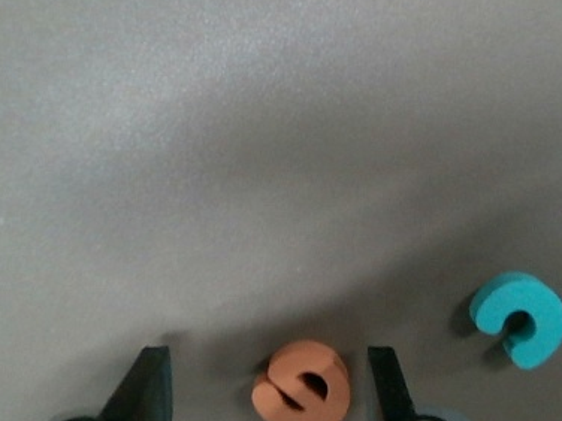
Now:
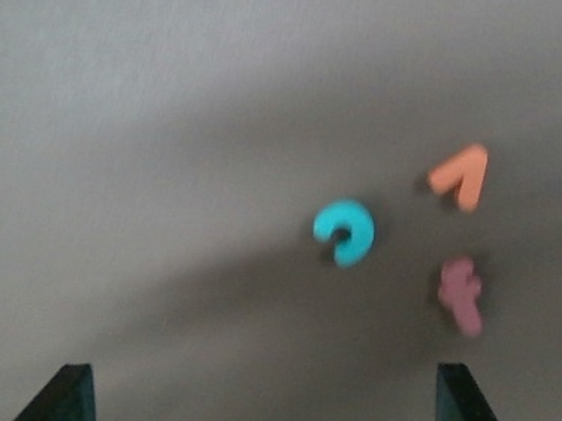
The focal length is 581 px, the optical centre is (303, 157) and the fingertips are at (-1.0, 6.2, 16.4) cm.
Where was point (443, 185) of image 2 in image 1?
out of view
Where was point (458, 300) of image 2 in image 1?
out of view
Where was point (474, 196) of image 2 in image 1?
out of view
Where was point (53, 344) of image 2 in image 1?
out of view
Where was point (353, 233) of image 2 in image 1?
[537, 321]
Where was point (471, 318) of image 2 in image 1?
out of view
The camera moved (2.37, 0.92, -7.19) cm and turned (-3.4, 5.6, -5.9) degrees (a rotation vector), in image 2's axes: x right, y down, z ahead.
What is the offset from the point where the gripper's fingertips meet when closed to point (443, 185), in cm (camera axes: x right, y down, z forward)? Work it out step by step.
Match in image 1: out of view, so can't triangulate
Estimated depth ≈ 23.7 cm
Right of the camera = (x - centre x) × depth / focal length = (443 - 303) × 23.7 / 581 = 5.7 cm
Down from the camera = (y - centre y) × depth / focal length = (185 - 157) × 23.7 / 581 = 1.1 cm
From the fingertips = (right, down, depth) - fingertips = (5.7, 1.1, 23.7) - (-1.0, 6.2, 16.4) = (6.7, -5.1, 7.3) cm
Between the fingers? no
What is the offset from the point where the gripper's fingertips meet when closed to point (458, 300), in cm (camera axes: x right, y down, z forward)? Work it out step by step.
Match in image 1: out of view, so can't triangulate
Estimated depth ≈ 24.6 cm
Right of the camera = (x - centre x) × depth / focal length = (458 - 303) × 24.6 / 581 = 6.6 cm
Down from the camera = (y - centre y) × depth / focal length = (300 - 157) × 24.6 / 581 = 6.1 cm
From the fingertips = (right, down, depth) - fingertips = (6.6, 6.1, 24.6) - (-1.0, 6.2, 16.4) = (7.6, -0.1, 8.2) cm
Between the fingers? no
